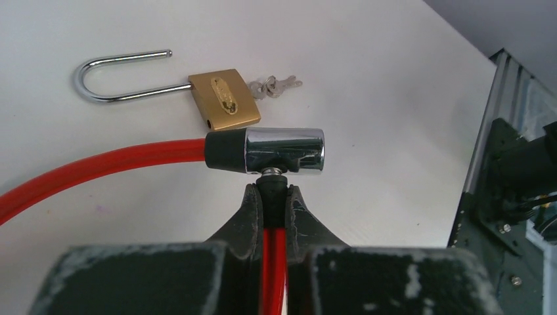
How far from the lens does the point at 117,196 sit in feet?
0.637

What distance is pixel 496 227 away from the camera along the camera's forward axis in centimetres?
31.2

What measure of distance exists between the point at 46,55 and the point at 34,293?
17.0cm

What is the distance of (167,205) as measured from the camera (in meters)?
0.204

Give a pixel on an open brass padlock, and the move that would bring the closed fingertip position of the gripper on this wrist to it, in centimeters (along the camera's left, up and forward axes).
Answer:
(224, 100), offset (4.5, 6.8, 9.1)

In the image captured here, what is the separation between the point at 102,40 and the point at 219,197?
0.167 metres

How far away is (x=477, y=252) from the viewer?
0.295 metres

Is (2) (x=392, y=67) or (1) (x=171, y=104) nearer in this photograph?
(1) (x=171, y=104)

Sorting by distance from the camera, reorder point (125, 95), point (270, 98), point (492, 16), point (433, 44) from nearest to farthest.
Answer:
point (125, 95), point (270, 98), point (433, 44), point (492, 16)

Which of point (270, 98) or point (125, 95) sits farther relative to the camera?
point (270, 98)

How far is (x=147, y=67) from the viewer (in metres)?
0.243

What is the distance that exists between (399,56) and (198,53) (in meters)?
0.281

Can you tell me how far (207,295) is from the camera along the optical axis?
3.1 cm

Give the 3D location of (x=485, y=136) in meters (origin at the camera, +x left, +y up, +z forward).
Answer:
(-0.286, 0.030, 0.390)

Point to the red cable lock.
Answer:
[131,159]

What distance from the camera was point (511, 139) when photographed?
15.83 inches

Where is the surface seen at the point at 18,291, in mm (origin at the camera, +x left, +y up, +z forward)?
(146, -74, 157)

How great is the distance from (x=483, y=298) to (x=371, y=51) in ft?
1.287

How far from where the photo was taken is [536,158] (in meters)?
0.306
